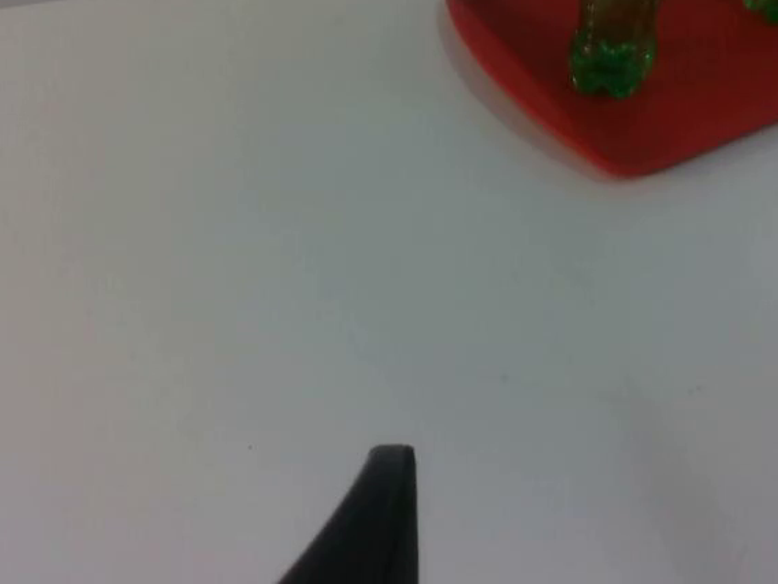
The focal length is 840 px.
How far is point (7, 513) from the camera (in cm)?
42.3
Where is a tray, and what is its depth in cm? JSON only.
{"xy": [680, 107], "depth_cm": 60.0}
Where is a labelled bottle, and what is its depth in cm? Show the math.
Position in the image: (618, 10)
Edges: (579, 6), (657, 14)
Span in the image = √((657 - 579)² + (14 - 6)²) = 78 px
Actual span ≈ 5.2 cm
Depth = focal length · actual span / span in the image = 840 · 5.2 / 78 = 56.0 cm
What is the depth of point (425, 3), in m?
0.701
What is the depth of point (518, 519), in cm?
41.4
